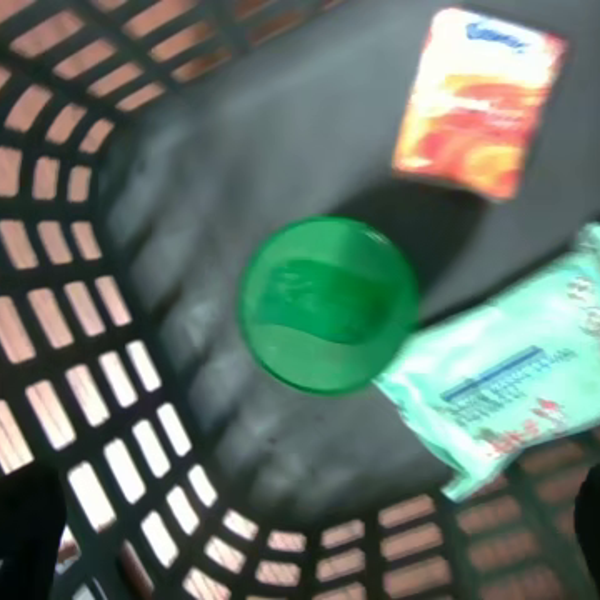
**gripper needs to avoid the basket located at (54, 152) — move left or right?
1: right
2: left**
1: right

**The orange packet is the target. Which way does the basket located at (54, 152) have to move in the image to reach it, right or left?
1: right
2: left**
1: right

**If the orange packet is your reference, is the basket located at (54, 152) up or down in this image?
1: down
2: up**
1: down

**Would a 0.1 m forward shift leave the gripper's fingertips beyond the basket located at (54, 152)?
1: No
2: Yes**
1: No

